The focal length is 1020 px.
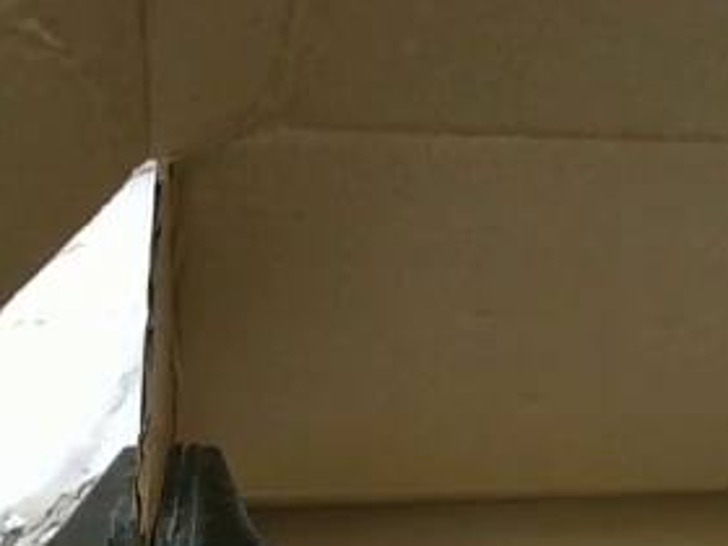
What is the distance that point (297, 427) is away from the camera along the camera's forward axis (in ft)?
0.548

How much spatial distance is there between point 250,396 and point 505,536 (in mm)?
111

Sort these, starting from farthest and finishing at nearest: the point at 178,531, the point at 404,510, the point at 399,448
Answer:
the point at 404,510 → the point at 399,448 → the point at 178,531

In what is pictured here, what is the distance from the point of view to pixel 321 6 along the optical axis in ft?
0.324

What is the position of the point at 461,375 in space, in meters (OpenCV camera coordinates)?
(0.015, 0.016, 0.159)

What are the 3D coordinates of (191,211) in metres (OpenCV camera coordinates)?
(-0.021, -0.007, 0.121)

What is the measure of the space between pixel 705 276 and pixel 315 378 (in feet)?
0.185

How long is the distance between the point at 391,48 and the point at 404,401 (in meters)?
0.072

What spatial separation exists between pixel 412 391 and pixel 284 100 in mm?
65

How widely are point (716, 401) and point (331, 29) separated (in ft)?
0.348

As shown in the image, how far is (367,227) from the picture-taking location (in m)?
0.129

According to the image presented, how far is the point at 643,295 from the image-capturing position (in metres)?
0.149

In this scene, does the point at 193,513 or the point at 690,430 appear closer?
the point at 193,513

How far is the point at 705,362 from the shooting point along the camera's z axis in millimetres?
166

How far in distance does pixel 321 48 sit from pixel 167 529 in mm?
52

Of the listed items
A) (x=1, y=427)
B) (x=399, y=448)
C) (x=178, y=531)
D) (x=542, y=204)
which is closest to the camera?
(x=178, y=531)

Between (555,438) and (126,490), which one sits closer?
(126,490)

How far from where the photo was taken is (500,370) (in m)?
0.159

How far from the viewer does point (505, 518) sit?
247 millimetres

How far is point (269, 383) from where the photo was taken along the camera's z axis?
0.155 metres

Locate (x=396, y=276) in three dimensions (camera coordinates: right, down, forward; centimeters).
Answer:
(0.4, 0.1, 13.8)

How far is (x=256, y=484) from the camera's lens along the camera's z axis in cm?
18.3

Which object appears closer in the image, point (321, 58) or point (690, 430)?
point (321, 58)
